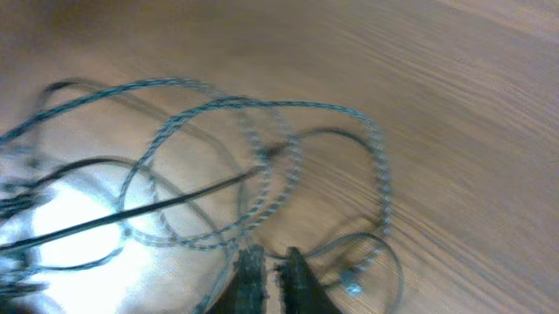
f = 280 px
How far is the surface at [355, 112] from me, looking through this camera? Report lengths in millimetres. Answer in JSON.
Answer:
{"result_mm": 323}
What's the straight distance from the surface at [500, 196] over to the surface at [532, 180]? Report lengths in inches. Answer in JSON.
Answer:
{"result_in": 1.4}
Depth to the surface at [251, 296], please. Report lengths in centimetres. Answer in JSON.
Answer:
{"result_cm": 6.3}
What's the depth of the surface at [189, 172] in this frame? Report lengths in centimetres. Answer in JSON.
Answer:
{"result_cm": 34.5}
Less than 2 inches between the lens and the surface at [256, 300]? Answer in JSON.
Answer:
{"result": false}
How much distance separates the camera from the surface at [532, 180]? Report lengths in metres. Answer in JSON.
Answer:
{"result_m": 0.274}
